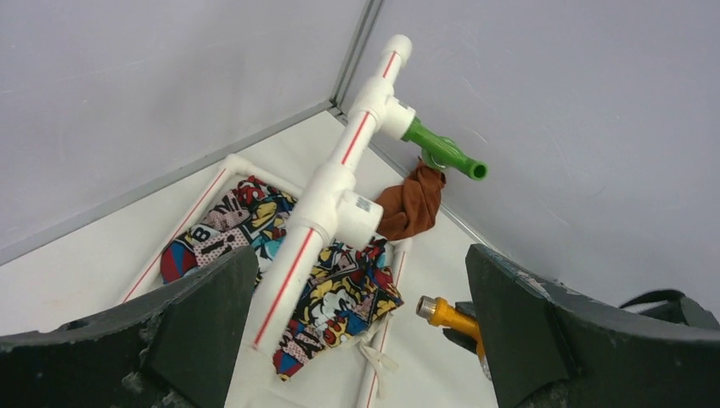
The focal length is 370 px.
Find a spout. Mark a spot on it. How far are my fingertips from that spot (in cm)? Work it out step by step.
Where the fingertips would meet: at (360, 251), depth ≈ 14.9 cm
Spout: at (443, 156), depth ≈ 38.4 cm
Forward = object depth - fingertip depth = 38.4 - 14.9 = 23.5 cm
Right of the fingertips ≈ 8.4 cm
Down from the fingertips ≈ -6.9 cm
Distance = sqrt(forward^2 + right^2 + down^2) = sqrt(23.5^2 + 8.4^2 + (-6.9)^2) = 25.9 cm
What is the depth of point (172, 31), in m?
0.49
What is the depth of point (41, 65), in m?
0.40
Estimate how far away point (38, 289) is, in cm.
49.8
